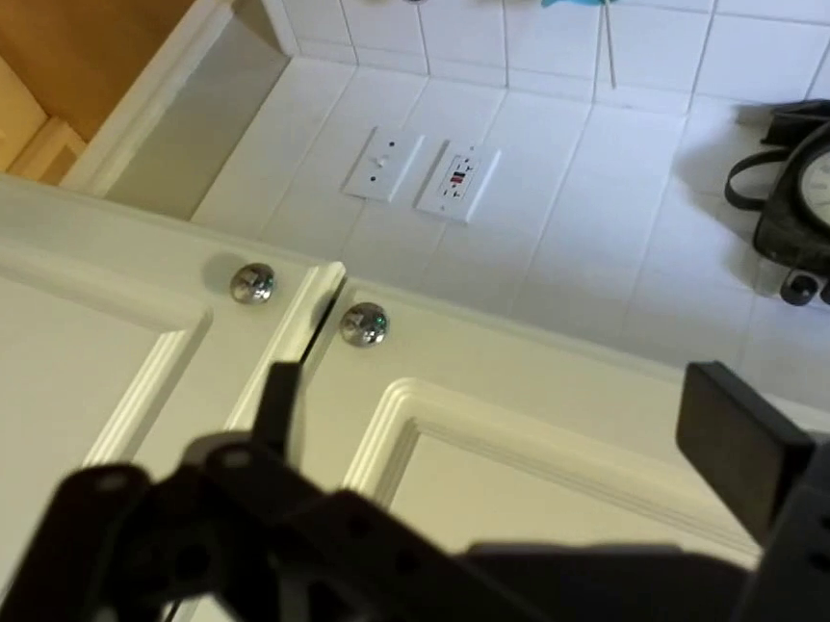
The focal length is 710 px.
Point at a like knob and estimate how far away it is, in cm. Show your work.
Pixel: (363, 324)
Edges: (338, 324), (389, 324)
Size in the image = 389 − 338 = 51 px
Physical size ≈ 3.1 cm
Depth = focal length × physical size ÷ size in the image = 710 × 3.1 ÷ 51 = 43.2 cm
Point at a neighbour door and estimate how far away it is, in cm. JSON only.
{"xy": [514, 480], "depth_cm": 38.2}
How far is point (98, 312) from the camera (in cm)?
47.8
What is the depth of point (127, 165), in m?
1.012
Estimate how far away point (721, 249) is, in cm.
75.6
